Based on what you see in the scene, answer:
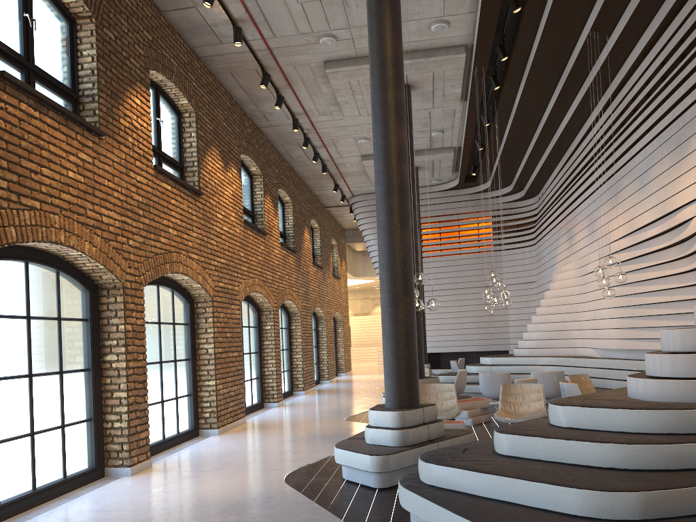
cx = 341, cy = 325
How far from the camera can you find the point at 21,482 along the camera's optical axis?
5655 millimetres

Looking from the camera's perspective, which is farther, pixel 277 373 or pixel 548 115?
pixel 277 373

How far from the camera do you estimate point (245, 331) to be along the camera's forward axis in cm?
1267

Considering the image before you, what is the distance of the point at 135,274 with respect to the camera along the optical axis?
23.8ft

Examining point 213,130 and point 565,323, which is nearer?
point 213,130

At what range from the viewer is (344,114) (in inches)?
477

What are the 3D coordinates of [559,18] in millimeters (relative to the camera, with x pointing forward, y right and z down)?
(8295, 3018, -4251)

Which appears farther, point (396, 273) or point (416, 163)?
point (416, 163)

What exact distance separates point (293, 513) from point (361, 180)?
45.9 ft

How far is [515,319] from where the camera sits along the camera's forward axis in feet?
59.0

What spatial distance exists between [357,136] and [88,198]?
8.68m

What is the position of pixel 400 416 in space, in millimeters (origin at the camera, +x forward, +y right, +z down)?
(6135, 610, 926)

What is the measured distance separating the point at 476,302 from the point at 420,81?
29.7 ft

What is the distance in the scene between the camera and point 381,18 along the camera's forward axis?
640cm

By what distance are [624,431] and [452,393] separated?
14.7 feet

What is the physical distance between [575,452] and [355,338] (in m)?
34.5

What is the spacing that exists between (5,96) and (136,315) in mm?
2825

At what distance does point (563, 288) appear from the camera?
1297cm

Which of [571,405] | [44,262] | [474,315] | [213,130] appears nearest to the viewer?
[571,405]

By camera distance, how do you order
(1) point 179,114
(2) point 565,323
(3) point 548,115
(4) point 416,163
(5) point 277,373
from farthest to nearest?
(4) point 416,163, (5) point 277,373, (2) point 565,323, (3) point 548,115, (1) point 179,114

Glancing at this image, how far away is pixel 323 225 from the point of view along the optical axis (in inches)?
808

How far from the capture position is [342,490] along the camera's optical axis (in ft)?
19.2

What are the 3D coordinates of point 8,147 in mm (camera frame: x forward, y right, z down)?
(5154, -2860, -1531)
